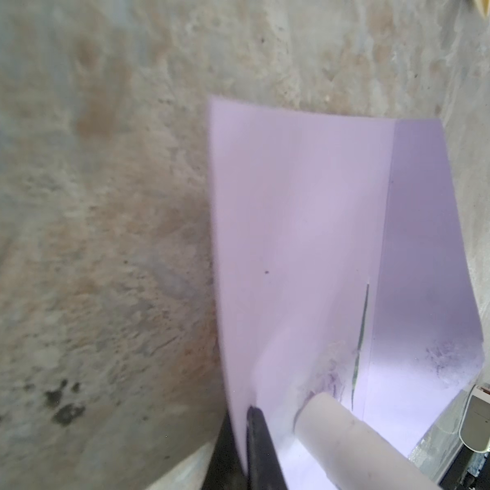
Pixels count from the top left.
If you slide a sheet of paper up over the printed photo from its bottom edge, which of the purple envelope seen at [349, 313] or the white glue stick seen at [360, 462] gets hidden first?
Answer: the white glue stick
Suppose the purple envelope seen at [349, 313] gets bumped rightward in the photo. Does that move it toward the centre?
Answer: no
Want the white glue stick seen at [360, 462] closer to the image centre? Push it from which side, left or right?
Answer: right
